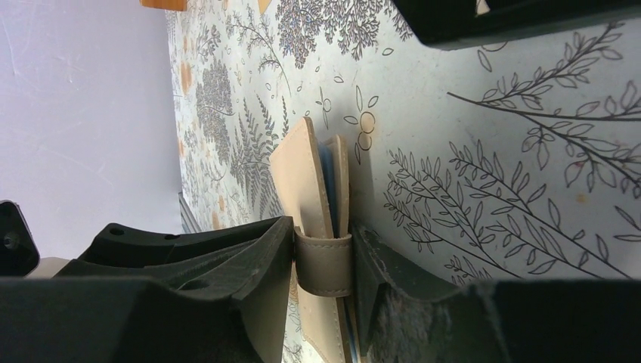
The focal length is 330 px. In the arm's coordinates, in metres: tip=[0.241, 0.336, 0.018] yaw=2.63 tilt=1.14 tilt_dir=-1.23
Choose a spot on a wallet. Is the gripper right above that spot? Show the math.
Wallet: pixel (310, 172)
Where the gripper would land: (321, 225)
Gap right in the picture ~ 0.005 m, after correcting for the viewing angle (in raw pixels, the point is left of the landing spot)
Gap up in the picture ~ 0.027 m
Picture right, in the arm's axes = (cos(yaw), sin(yaw)) = (cos(2.63), sin(2.63)) = (-0.872, 0.490)
Picture up, in the arm's axes = (-sin(yaw), cos(yaw)) = (-0.490, -0.872)
Move = gap right * picture right + gap up * picture up = 0.005 * (-0.872, 0.490) + 0.027 * (-0.490, -0.872) = (-0.018, -0.021) m
Target = tip + move = (0.241, 0.336) + (-0.018, -0.021) = (0.223, 0.315) m
Length of the move = sqrt((-0.018)**2 + (-0.021)**2) = 0.028 m
Lined up (within 0.02 m)? 0.028 >= 0.02, so no
